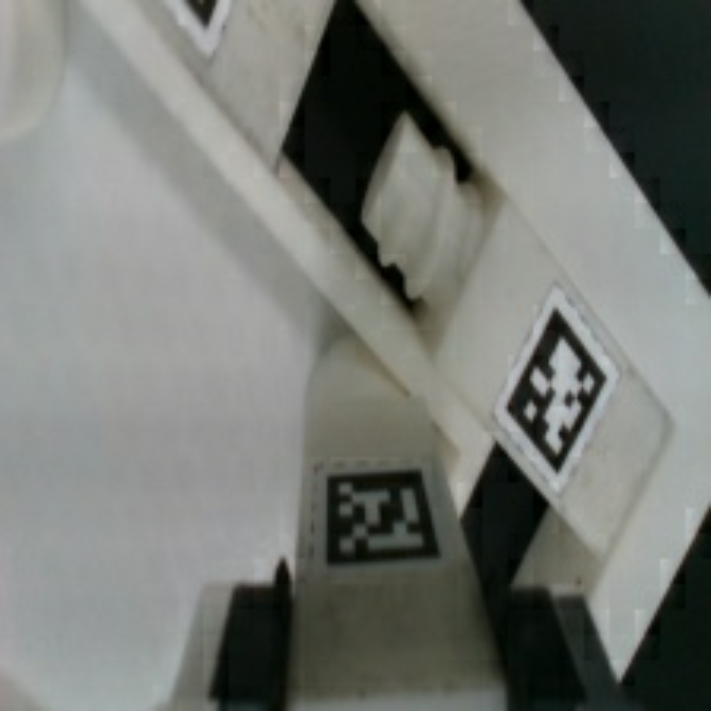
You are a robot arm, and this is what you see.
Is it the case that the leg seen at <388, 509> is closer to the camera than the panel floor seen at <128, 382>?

Yes

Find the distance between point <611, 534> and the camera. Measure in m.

Around 0.143 m.

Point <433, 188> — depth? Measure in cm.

Approximately 12.9 cm.

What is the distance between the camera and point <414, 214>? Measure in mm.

It's about 130 mm away.

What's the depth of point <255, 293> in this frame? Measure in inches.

It's 5.8 in away.

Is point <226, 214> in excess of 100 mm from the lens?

Yes

